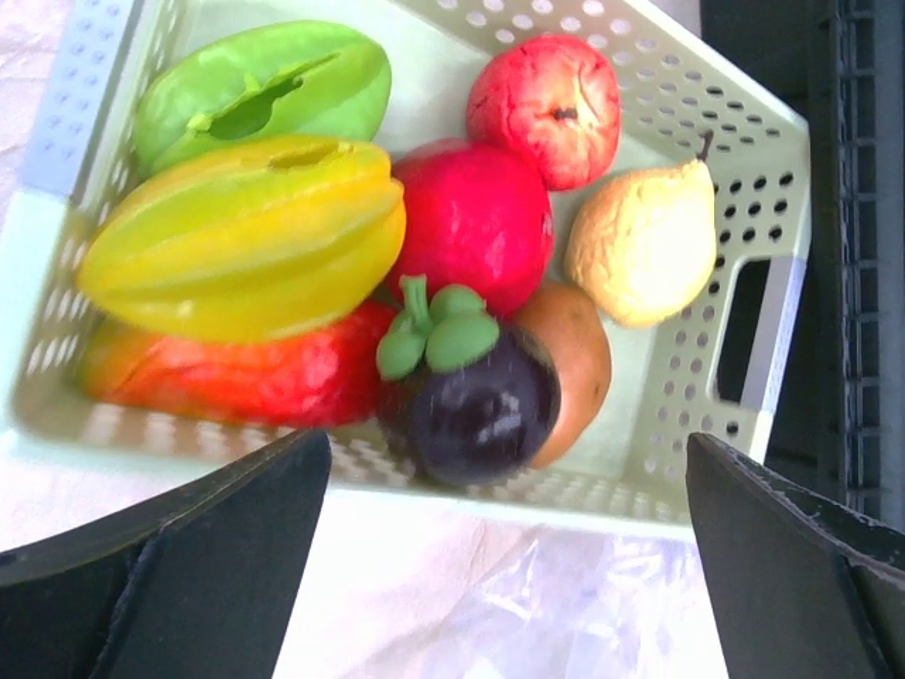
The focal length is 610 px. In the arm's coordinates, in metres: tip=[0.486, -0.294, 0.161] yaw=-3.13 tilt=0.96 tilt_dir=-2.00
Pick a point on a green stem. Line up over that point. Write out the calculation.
Green stem: at (413, 283)
Going straight down, the gripper lands at: (424, 418)
Offset right in the picture ≈ 0.002 m
Offset up in the picture ≈ 0.044 m
Picture right, in the arm's axes = (cos(yaw), sin(yaw)) = (cos(-3.13), sin(-3.13)) = (-1.000, -0.012)
Picture up, in the arm's axes = (-sin(yaw), cos(yaw)) = (0.012, -1.000)
Move = offset right * picture right + offset up * picture up = 0.002 * (-1.000, -0.012) + 0.044 * (0.012, -1.000) = (-0.001, -0.044) m
Target = tip + move = (0.486, -0.294) + (-0.001, -0.044) = (0.485, -0.338) m
Length of the move = sqrt((-0.001)^2 + (-0.044)^2) = 0.044 m
Lined up before the move (within 0.02 m)? 0.044 >= 0.02, so no
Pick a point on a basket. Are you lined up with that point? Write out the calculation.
Basket: at (9, 381)
Going straight down, the gripper lands at: (424, 418)
Offset right in the picture ≈ -0.104 m
Offset up in the picture ≈ 0.014 m
Picture right, in the arm's axes = (cos(yaw), sin(yaw)) = (cos(-3.13), sin(-3.13)) = (-1.000, -0.012)
Picture up, in the arm's axes = (-sin(yaw), cos(yaw)) = (0.012, -1.000)
Move = offset right * picture right + offset up * picture up = -0.104 * (-1.000, -0.012) + 0.014 * (0.012, -1.000) = (0.104, -0.013) m
Target = tip + move = (0.486, -0.294) + (0.104, -0.013) = (0.590, -0.307) m
Length of the move = sqrt(0.104^2 + (-0.013)^2) = 0.105 m
Lined up (within 0.02 m)? 0.105 >= 0.02, so no
